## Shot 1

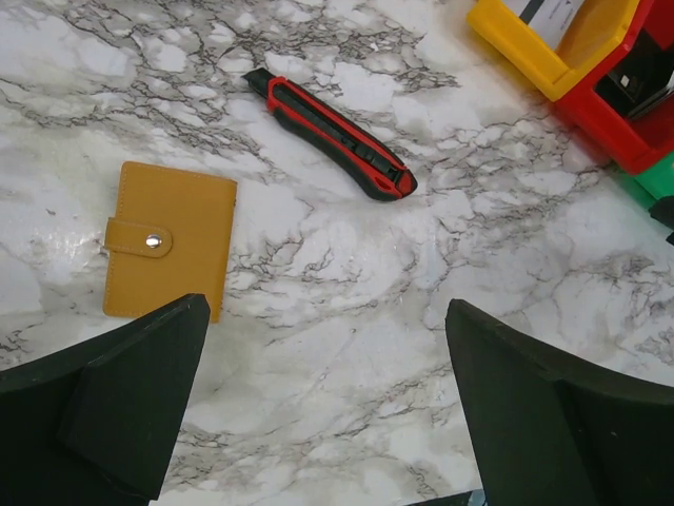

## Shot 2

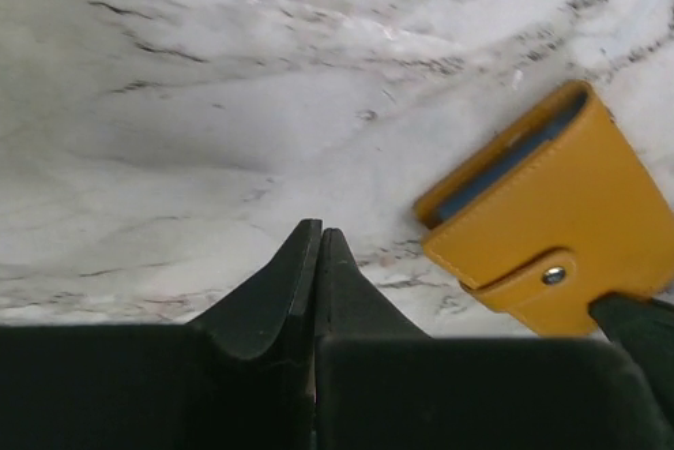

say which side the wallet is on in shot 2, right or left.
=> right
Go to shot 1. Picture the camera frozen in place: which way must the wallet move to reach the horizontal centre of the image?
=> right
